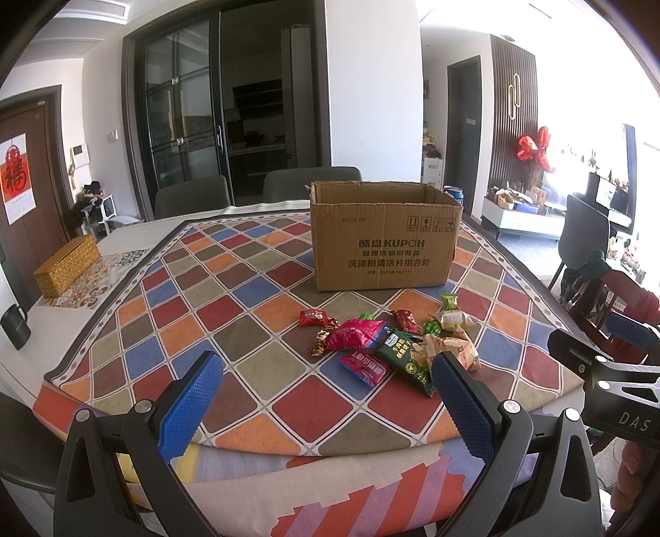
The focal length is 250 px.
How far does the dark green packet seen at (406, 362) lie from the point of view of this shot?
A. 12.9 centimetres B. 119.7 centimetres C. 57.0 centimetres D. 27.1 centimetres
D.
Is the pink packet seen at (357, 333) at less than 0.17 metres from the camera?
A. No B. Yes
A.
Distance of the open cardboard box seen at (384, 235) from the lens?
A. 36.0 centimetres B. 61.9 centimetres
A.
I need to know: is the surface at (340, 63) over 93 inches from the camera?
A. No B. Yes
A.
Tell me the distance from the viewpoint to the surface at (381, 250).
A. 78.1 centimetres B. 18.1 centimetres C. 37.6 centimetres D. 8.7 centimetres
C.
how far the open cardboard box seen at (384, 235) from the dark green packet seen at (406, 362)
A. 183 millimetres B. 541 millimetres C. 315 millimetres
A.
